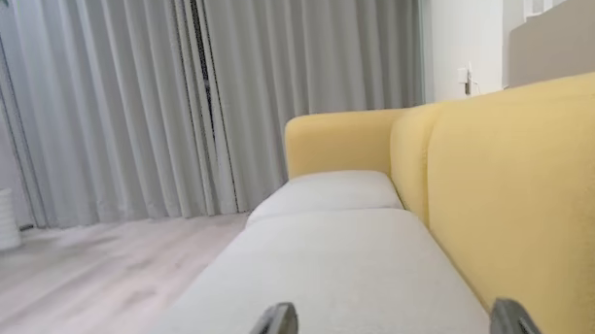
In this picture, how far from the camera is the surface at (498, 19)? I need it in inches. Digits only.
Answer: 67.4
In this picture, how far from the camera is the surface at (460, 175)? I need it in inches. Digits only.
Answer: 40.3
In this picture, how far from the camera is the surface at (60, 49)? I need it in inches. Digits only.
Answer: 149.6
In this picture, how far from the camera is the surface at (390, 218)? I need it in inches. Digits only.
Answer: 52.4
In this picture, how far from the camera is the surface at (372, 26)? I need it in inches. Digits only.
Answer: 140.9
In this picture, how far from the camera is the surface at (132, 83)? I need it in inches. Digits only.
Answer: 148.7
